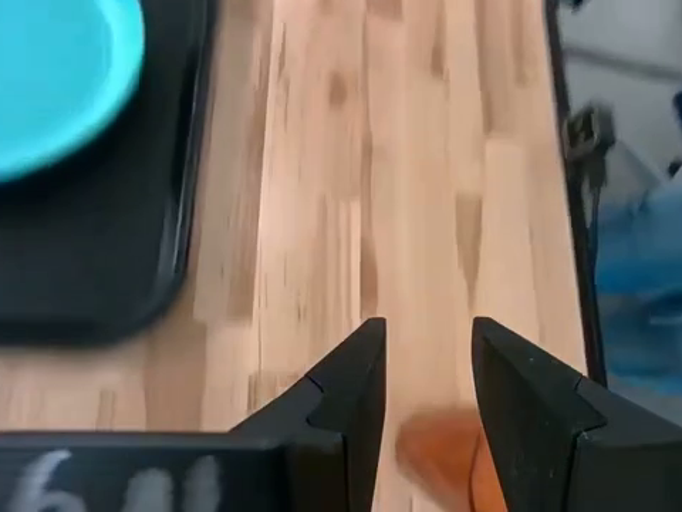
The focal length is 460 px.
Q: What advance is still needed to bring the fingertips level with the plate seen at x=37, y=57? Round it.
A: The plate seen at x=37, y=57 is 0.30 metres ahead.
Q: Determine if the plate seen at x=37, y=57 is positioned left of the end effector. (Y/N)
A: Y
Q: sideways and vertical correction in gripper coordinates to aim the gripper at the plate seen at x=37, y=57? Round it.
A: Shift 0.29 metres left and 0.08 metres up.
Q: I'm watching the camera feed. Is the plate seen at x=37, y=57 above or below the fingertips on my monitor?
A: The plate seen at x=37, y=57 appears above the fingertips in the picture.
